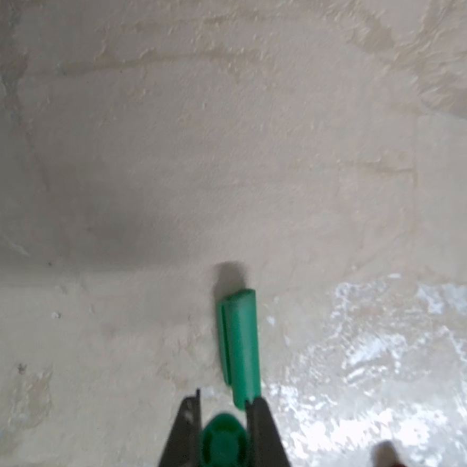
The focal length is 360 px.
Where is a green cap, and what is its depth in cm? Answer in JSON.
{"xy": [237, 308], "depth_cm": 13.2}
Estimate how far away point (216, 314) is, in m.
0.139
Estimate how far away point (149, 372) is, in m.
0.140
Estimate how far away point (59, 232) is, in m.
0.134
